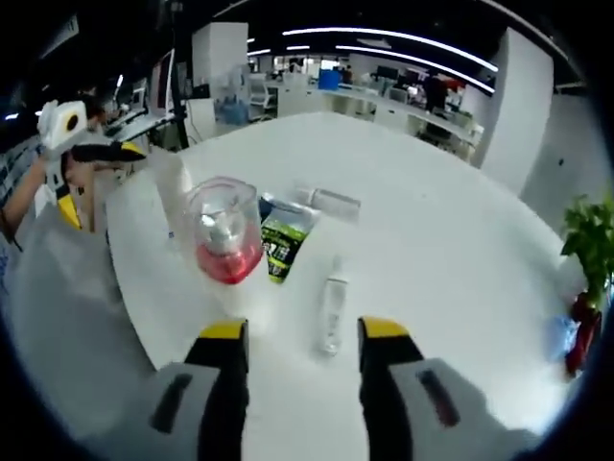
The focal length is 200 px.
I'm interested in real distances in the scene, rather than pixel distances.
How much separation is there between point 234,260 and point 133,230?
351 millimetres

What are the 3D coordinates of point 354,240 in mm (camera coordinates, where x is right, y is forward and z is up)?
(76, 304, -17)

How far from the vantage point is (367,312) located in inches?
8.63

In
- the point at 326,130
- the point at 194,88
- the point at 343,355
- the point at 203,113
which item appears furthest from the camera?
the point at 194,88

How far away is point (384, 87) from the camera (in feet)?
11.787

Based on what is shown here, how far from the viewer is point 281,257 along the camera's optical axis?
27.0cm

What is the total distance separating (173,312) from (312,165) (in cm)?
42.6

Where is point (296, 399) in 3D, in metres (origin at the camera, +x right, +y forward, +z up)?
(-0.008, 0.145, -0.166)

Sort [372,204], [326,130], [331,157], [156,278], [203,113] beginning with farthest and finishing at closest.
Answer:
[203,113], [326,130], [331,157], [372,204], [156,278]

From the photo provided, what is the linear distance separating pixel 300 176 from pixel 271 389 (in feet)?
1.315

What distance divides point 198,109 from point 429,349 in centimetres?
232.2

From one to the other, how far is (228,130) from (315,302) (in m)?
3.400

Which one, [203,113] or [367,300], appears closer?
[367,300]

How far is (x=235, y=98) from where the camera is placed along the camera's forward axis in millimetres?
3132

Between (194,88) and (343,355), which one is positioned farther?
(194,88)

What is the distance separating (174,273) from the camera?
9.47 inches

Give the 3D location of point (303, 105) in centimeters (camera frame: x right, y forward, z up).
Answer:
(-1.7, 243.2, 173.2)

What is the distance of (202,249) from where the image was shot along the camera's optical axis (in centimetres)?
10.7

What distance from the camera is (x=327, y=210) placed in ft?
1.140

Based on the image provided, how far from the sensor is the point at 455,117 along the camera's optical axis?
223.2cm

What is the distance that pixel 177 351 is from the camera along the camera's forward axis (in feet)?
0.540

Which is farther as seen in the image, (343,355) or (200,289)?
(200,289)

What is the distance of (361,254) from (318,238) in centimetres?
6.9
